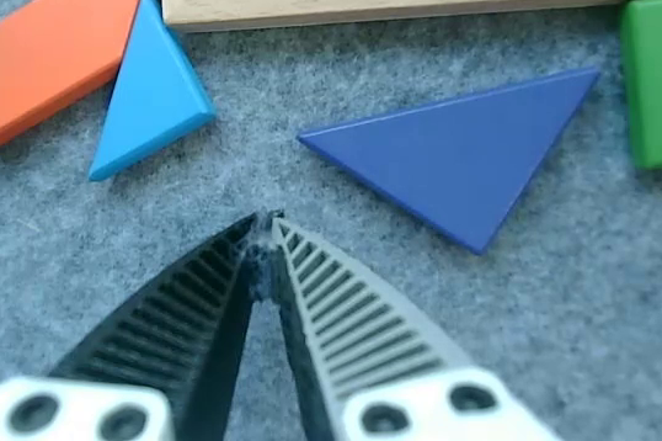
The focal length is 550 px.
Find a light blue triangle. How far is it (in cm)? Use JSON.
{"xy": [149, 93], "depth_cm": 13.3}
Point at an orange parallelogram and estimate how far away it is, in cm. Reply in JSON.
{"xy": [55, 41], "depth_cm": 13.7}
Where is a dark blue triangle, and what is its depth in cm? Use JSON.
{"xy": [457, 153], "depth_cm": 11.9}
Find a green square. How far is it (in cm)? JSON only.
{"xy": [654, 78], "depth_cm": 11.4}
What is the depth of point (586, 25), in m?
0.125
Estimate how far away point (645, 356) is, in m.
0.119
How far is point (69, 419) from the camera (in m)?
0.069
